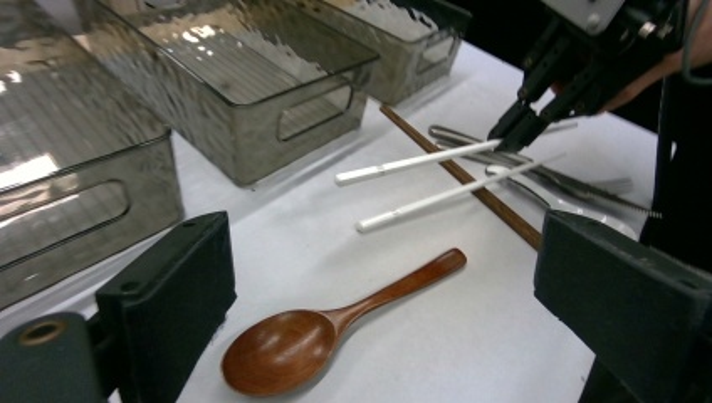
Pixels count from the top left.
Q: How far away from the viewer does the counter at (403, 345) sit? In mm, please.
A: Approximately 226 millimeters.
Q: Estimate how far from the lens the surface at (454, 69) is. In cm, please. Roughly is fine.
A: Approximately 50 centimeters.
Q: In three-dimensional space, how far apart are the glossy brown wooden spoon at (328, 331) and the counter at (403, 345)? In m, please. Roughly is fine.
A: Approximately 0.05 meters.
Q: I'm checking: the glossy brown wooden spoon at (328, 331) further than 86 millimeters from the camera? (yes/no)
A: Yes.
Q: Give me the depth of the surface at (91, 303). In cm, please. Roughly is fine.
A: Approximately 21 centimeters.
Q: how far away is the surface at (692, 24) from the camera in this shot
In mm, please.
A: Approximately 220 millimeters.
